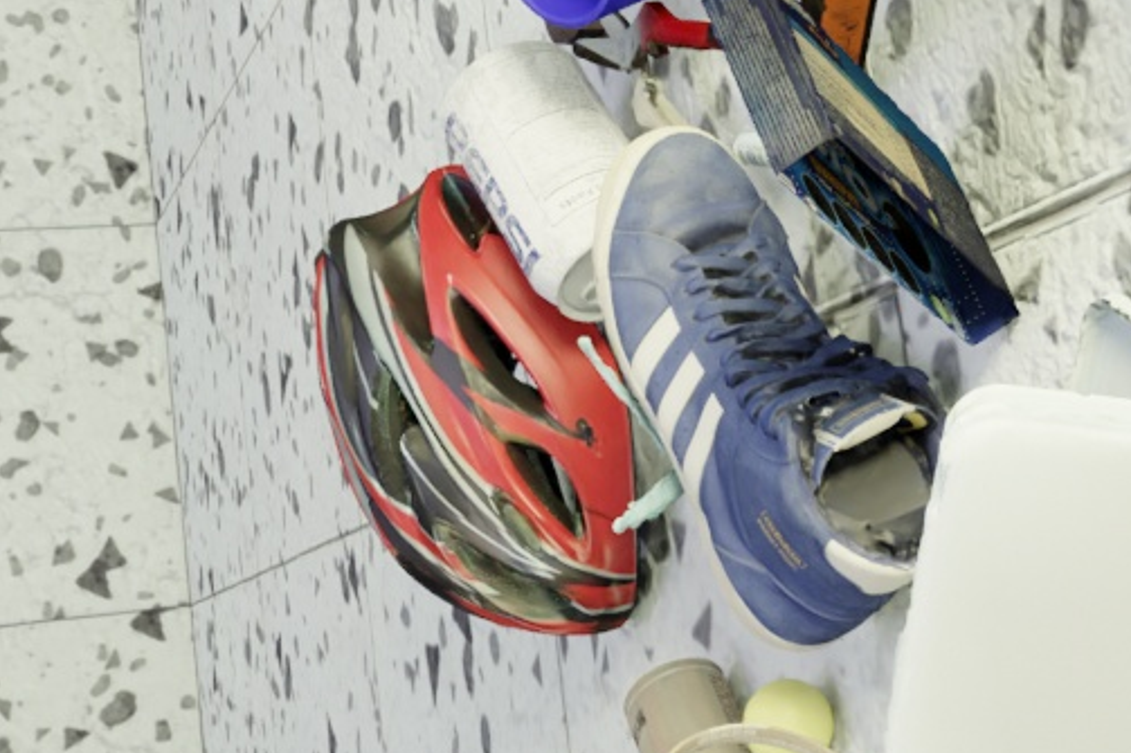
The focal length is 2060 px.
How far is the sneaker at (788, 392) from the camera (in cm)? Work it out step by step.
Opposite edges: (650, 131), (887, 602)
Real span across the line of sight ≈ 21.0 cm
Span in pixels = √((887 − 650)² + (602 − 131)²) = 527 px
Depth = focal length × real span / span in pixels = 2060 × 21.0 / 527 = 82.1 cm
